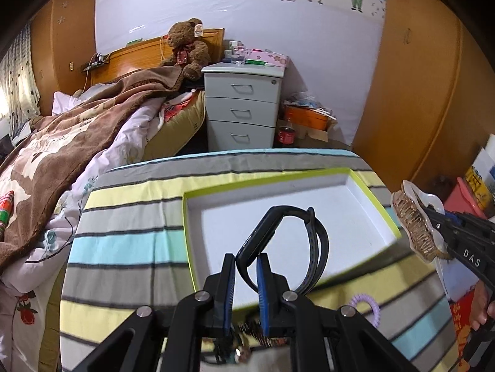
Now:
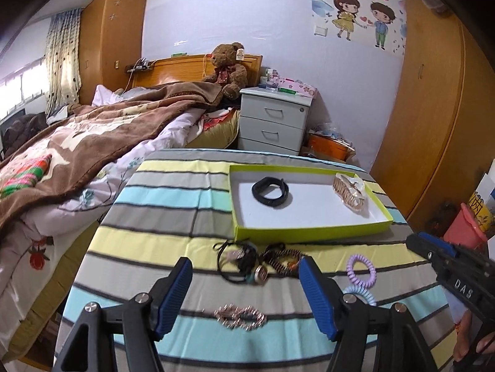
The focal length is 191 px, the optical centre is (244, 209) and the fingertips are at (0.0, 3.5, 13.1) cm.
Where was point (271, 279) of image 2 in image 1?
[255, 353]
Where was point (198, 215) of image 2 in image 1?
[156, 275]
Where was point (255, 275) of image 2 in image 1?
[235, 358]
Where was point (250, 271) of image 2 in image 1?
[228, 354]
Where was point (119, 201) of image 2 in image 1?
[72, 260]
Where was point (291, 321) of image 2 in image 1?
out of view
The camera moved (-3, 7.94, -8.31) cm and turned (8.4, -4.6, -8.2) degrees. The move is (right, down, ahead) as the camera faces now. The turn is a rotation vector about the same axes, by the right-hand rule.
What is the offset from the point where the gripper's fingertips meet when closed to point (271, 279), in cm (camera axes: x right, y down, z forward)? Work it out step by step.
Match in image 1: (255, 353)
Lens distortion: too large to triangulate
Depth ≈ 20.6 cm
Right of the camera ≈ 3.0 cm
Down from the camera ≈ 7.9 cm
Offset = (right, down, depth) - fingertips = (3.0, 7.9, 20.6) - (0.0, 3.5, 13.1) = (3.0, 4.4, 7.5) cm
Would closing now pinch that exact spot? no
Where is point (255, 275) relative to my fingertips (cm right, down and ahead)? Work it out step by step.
Match in image 1: (235, 358)
Lens distortion: too large to triangulate
Depth ≈ 19.5 cm
Right of the camera ≈ 1.1 cm
Down from the camera ≈ 7.0 cm
Offset = (right, down, depth) - fingertips = (1.1, 7.0, 19.5) - (0.0, 3.5, 13.1) = (1.1, 3.5, 6.4) cm
Would closing now pinch that exact spot? no
